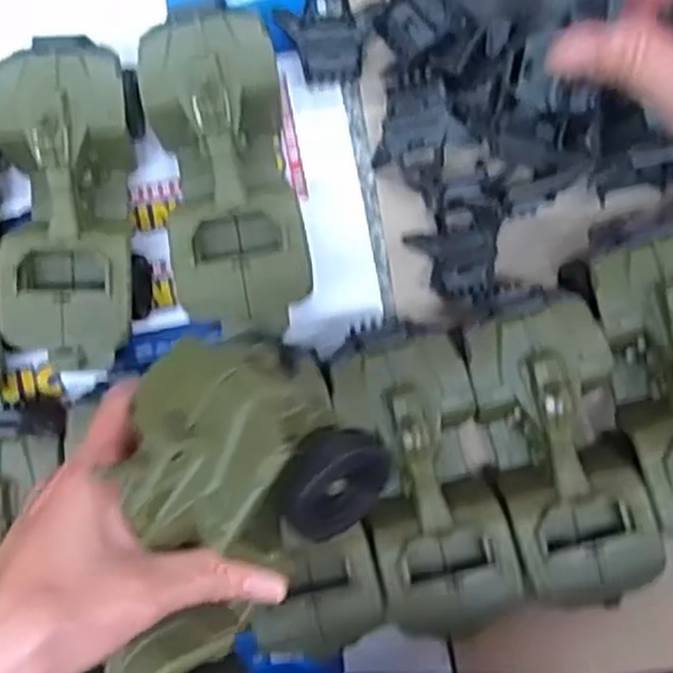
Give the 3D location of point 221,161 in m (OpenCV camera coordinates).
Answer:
(-0.067, -0.099, 0.477)

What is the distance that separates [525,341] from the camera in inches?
18.76

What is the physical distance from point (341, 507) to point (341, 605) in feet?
0.653

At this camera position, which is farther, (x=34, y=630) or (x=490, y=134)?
(x=490, y=134)

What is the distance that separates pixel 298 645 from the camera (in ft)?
1.553

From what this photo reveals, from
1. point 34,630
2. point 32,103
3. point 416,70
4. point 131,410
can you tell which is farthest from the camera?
point 416,70

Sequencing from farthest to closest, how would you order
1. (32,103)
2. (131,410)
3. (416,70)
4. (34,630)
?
(416,70), (32,103), (131,410), (34,630)

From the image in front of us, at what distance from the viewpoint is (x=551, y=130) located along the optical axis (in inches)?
20.26

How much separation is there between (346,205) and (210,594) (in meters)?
0.306

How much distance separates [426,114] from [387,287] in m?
0.108

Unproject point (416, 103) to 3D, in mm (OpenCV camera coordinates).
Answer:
(47, -140, 519)

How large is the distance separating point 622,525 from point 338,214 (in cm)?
25.5

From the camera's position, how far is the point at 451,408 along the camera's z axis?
48.0cm

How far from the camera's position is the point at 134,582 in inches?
11.33

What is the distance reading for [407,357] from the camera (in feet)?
1.570

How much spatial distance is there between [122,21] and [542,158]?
28.0cm

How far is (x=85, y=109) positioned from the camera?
0.470 metres

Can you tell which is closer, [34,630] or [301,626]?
[34,630]

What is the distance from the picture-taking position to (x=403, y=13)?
0.510 meters

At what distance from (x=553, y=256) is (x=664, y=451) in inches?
5.55

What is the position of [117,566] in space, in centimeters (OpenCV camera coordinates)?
(-7.9, 8.3, 28.8)

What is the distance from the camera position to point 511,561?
0.481m
